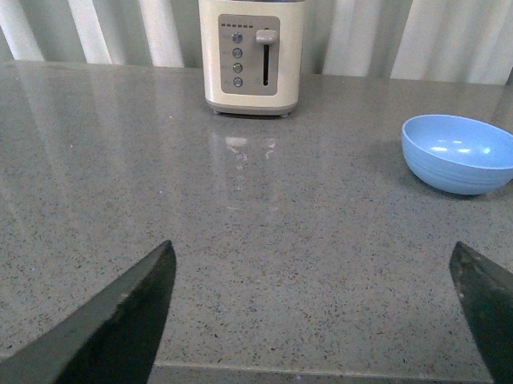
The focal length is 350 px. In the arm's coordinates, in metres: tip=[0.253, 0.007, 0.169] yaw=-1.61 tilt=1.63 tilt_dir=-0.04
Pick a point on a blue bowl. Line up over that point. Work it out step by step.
Blue bowl: at (463, 155)
Where the gripper would land: below the image
Error right in the image: about 0.230 m
Error up in the image: about 0.317 m
Image right, in the arm's axes = (cos(yaw), sin(yaw)) = (cos(-1.61), sin(-1.61)) = (-0.039, -0.999)
Image up, in the arm's axes = (-sin(yaw), cos(yaw)) = (0.999, -0.039)
Move = error right * image right + error up * image up = 0.230 * (-0.039, -0.999) + 0.317 * (0.999, -0.039) = (0.308, -0.242) m
Goal = tip + move = (0.253, 0.007) + (0.308, -0.242) = (0.561, -0.235) m
Distance to move = sqrt(0.308^2 + (-0.242)^2) = 0.392 m
Lined up already (within 0.02 m)? 0.392 >= 0.02, so no
